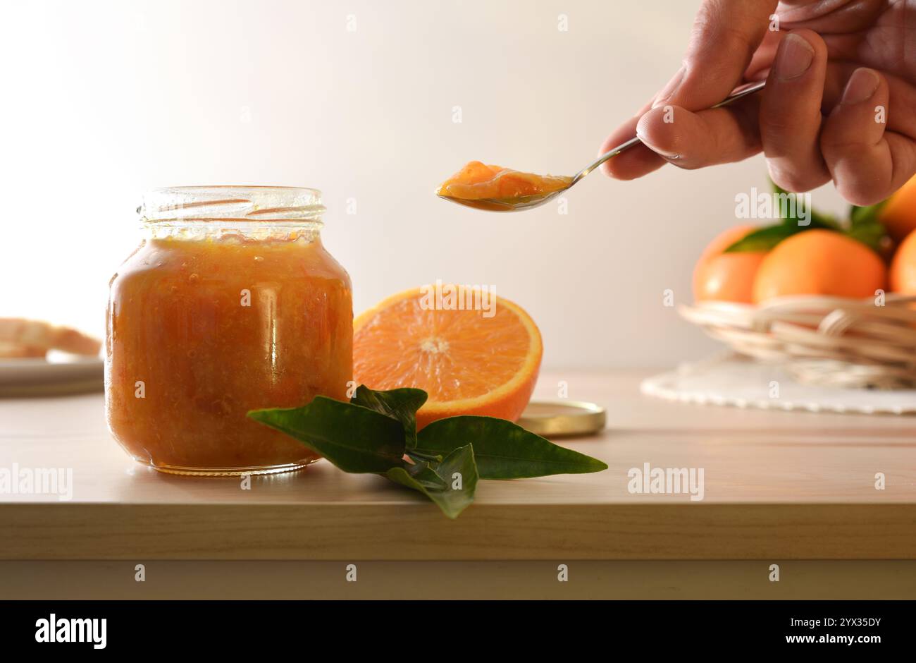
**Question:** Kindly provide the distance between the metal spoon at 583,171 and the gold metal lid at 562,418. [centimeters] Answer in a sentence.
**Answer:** Measured point to point, the metal spoon at 583,171 and the gold metal lid at 562,418 are 10.7 centimeters apart.

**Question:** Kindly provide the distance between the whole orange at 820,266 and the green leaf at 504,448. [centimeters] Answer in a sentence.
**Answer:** Measured point to point, the whole orange at 820,266 and the green leaf at 504,448 are 32.5 centimeters apart.

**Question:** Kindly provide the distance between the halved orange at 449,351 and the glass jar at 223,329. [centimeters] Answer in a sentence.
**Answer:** Measured point to point, the halved orange at 449,351 and the glass jar at 223,329 are 11.1 centimeters apart.

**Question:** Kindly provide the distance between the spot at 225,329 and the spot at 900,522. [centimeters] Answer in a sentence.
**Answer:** Measured point to point, the spot at 225,329 and the spot at 900,522 are 22.9 centimeters apart.

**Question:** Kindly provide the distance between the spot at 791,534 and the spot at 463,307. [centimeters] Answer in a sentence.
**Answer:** Measured point to point, the spot at 791,534 and the spot at 463,307 are 17.2 centimeters apart.

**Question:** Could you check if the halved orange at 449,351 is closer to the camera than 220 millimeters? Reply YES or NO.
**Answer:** NO

